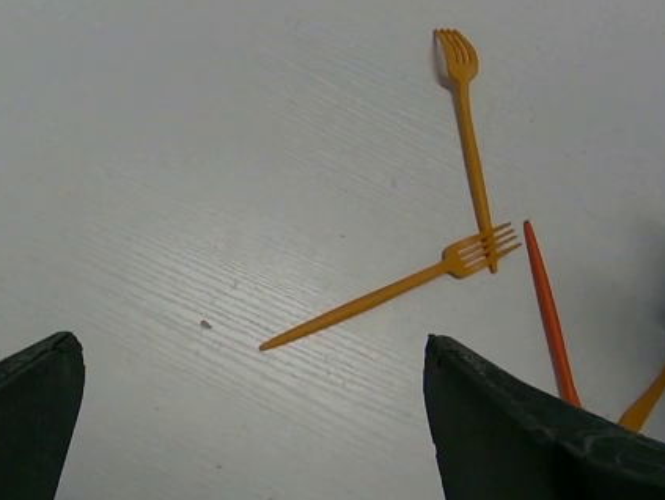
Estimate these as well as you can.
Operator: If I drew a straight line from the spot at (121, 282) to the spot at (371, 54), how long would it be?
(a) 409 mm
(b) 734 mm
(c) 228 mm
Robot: c
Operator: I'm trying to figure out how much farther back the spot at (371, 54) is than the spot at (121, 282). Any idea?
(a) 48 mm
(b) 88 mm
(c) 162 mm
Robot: b
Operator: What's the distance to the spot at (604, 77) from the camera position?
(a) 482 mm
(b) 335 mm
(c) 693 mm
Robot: a
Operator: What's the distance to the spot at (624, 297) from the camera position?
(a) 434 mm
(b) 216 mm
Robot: a
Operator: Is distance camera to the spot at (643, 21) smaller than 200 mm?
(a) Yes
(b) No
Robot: b
